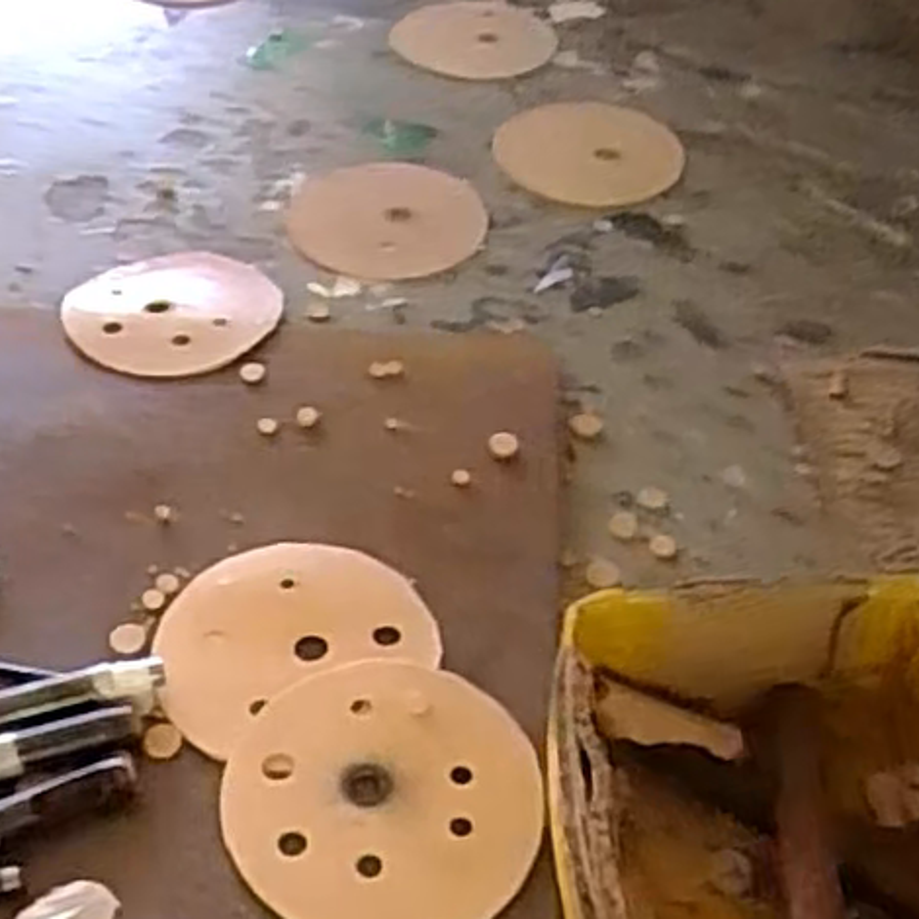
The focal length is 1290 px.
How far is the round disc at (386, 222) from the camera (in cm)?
70.5
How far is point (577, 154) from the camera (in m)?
0.755
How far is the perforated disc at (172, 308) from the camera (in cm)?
65.2
